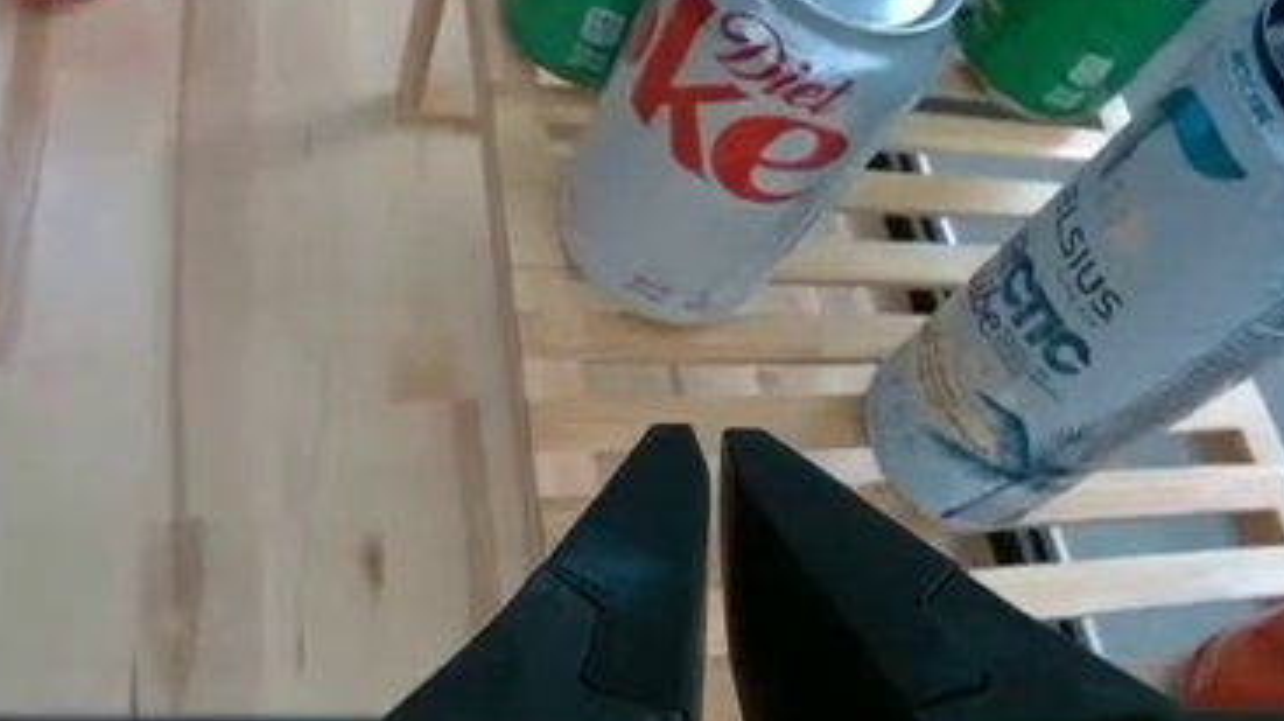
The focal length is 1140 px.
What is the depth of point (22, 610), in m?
0.386
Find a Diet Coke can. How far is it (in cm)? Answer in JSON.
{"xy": [746, 85], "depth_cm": 23.5}
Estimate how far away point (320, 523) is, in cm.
43.2
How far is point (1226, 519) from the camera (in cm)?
35.2
